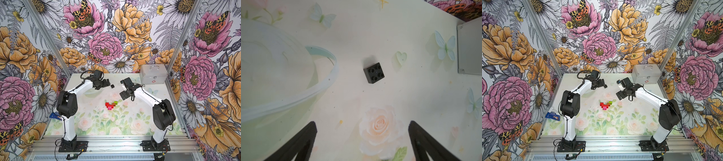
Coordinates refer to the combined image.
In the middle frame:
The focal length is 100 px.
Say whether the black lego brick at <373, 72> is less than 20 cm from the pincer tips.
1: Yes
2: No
1: Yes
